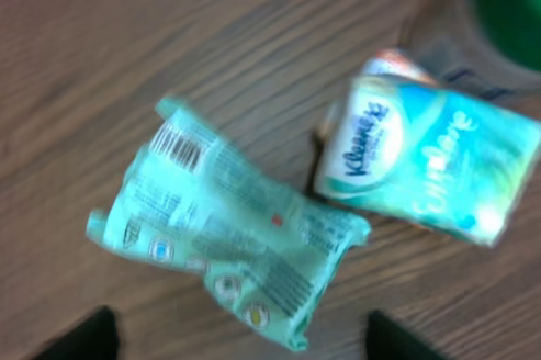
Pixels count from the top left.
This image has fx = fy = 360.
| required lateral move for the printed packet at (205, 220) | left |
| the printed packet at (205, 220) camera range (centimeters) | 17.1 |
| jaw tips to the white barcode label at (177, 147) forward along the gripper's axis (centimeters) | 9.6 |
| the white barcode label at (177, 147) offset left or right of the jaws (centimeters; use signs: + is left) | 3.6 |
| vertical aim offset for the white barcode label at (177, 147), gripper frame (centimeters; positive means up) | 2.0 |
